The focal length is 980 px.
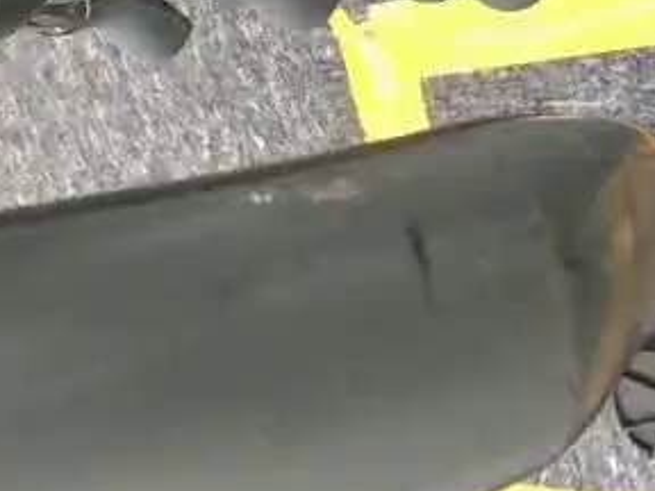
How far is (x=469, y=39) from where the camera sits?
23.26 inches

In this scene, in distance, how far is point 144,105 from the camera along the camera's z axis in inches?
30.21

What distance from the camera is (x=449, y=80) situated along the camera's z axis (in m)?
0.610

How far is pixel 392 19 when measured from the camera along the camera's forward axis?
24.13 inches

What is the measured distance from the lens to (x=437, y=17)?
59.6 centimetres

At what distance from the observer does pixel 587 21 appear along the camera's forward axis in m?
0.549

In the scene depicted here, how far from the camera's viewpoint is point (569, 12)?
551 mm
